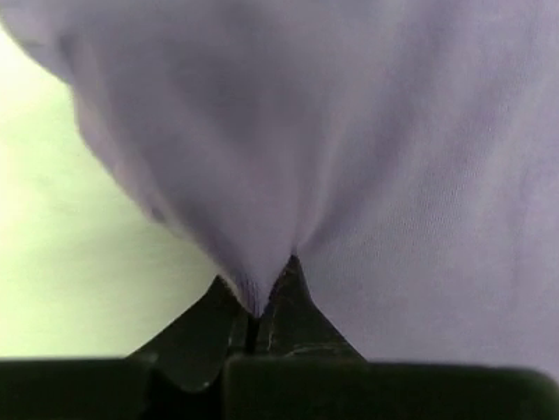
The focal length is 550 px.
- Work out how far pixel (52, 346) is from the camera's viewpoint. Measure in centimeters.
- 18.0 centimetres
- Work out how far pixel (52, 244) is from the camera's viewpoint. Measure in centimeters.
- 16.9 centimetres
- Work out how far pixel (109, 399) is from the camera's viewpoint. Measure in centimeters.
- 3.5 centimetres
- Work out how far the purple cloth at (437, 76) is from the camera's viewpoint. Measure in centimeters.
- 15.5 centimetres
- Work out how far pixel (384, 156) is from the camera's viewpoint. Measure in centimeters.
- 16.0 centimetres
